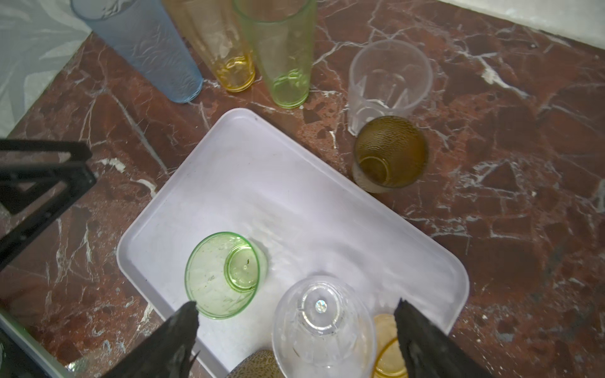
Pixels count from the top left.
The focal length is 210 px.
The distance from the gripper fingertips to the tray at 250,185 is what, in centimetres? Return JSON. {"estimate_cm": 22.5}
